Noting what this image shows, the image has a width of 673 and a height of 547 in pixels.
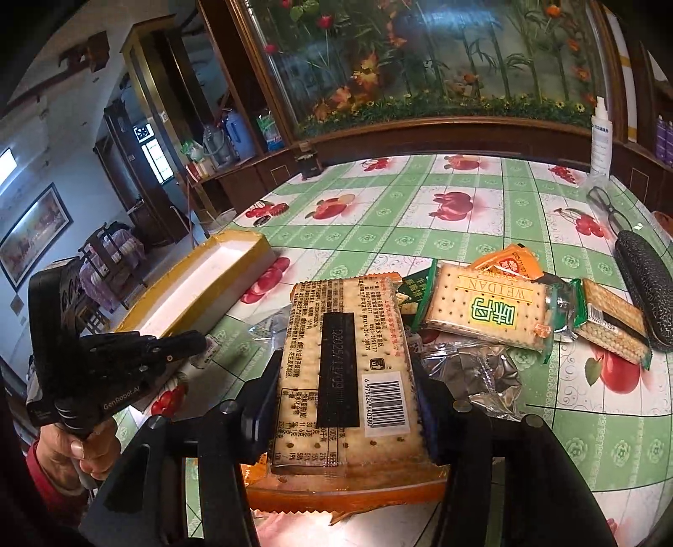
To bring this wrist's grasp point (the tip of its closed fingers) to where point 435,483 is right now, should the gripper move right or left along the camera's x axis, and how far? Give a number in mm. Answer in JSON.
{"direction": "right", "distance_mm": 27}

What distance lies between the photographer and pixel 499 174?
367 mm

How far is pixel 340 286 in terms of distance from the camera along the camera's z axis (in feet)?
0.459

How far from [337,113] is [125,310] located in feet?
10.135

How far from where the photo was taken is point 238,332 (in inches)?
10.76

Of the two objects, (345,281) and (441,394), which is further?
(345,281)

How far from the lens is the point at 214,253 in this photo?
44.8 centimetres

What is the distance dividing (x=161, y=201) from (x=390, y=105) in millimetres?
3476

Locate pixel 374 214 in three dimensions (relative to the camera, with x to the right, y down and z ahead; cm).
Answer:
(4.6, -11.1, 37.0)

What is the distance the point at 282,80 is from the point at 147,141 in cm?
409.2

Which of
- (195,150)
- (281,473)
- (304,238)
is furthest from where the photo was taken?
(195,150)

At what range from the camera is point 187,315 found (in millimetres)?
257

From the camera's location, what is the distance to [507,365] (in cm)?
14.0

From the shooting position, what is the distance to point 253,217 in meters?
0.524

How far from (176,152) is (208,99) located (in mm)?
584

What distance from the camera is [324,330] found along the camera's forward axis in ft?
0.381

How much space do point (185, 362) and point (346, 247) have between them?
24.9cm

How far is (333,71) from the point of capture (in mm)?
966

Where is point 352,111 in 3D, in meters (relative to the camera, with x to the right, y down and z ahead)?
(0.047, -0.910, 1.094)

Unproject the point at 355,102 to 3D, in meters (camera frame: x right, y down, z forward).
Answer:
(0.059, -0.941, 1.050)

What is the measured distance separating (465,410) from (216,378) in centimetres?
24.0

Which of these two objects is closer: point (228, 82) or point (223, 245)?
point (223, 245)

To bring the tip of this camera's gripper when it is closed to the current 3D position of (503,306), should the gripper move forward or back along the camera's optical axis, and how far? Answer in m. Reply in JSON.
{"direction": "forward", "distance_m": 0.023}

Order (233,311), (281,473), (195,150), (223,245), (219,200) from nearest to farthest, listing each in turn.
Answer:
1. (281,473)
2. (233,311)
3. (223,245)
4. (195,150)
5. (219,200)

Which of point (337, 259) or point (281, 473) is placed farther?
point (337, 259)

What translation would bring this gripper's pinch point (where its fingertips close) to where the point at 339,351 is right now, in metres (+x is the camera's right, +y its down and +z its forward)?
(-0.003, -0.011, -0.023)

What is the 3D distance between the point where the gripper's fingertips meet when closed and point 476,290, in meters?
0.104
